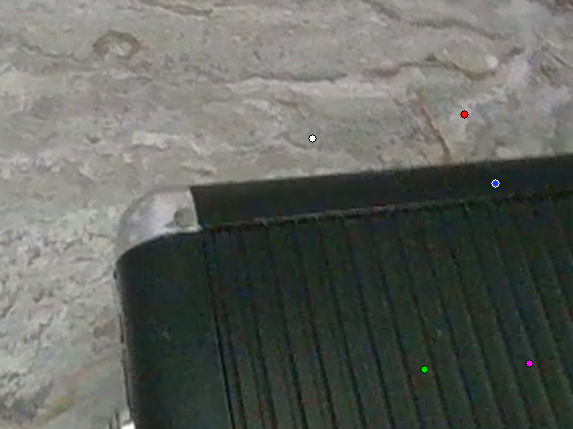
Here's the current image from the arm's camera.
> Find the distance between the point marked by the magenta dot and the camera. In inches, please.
5.6
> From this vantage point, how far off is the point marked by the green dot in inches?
5.5
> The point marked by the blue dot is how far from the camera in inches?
6.4
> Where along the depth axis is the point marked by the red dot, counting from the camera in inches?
10.1
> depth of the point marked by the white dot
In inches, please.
9.6
